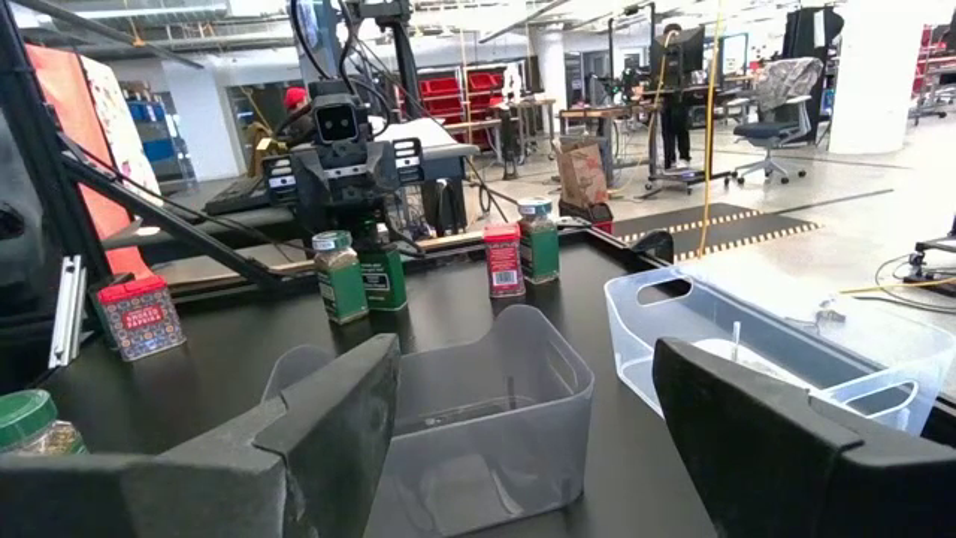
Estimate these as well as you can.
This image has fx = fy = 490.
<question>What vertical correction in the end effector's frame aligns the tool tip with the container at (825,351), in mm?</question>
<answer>down 141</answer>
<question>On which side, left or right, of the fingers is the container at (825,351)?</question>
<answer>right</answer>
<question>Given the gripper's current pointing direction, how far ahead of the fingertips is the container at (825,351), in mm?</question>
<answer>251</answer>
